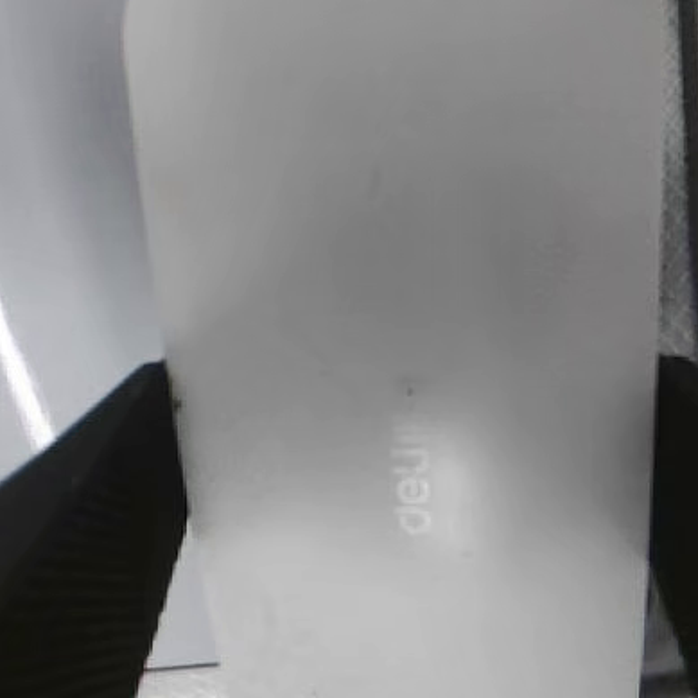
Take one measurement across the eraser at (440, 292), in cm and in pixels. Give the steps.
Real size ≈ 6.0 cm
Edges: (158, 292), (657, 292)
Size in pixels = 657 - 158 = 499 px
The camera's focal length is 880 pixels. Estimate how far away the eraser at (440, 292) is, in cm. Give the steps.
Depth = focal length × real size / size in pixels = 880 × 6.0 / 499 = 10.6 cm
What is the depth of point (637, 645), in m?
0.12
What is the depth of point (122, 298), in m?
0.15
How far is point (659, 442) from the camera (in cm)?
11.1
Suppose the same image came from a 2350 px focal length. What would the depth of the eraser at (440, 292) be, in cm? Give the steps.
Depth = focal length × real size / size in pixels = 2350 × 6.0 / 499 = 28.3 cm
